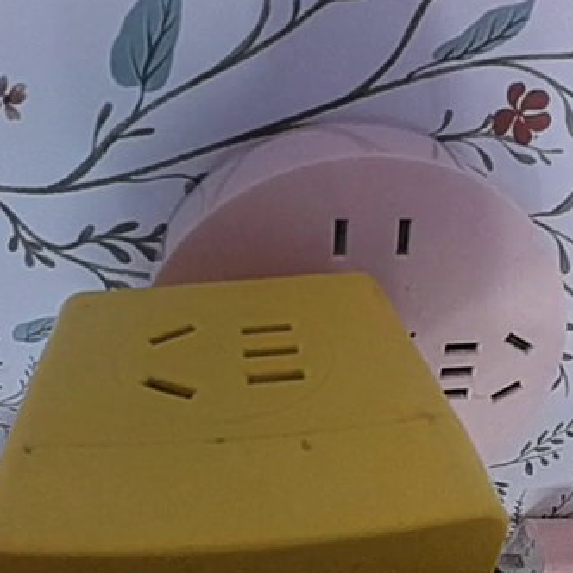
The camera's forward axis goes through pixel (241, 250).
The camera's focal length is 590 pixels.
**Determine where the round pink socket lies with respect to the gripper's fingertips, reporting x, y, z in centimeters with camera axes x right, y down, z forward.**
1.4, -6.2, 1.3

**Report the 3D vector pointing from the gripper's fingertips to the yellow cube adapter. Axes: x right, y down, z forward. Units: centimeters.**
-0.1, -2.8, -3.4

